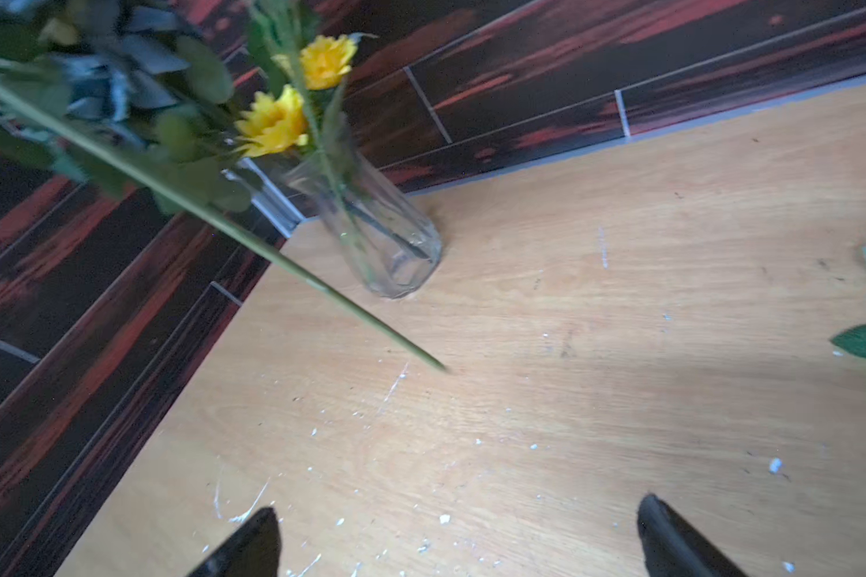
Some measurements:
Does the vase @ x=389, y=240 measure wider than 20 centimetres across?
no
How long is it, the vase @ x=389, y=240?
It's 17.5 centimetres long.
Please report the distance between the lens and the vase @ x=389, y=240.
The camera is 42.7 centimetres from the vase @ x=389, y=240.
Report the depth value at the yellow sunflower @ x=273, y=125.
It's roughly 34.3 centimetres from the lens.
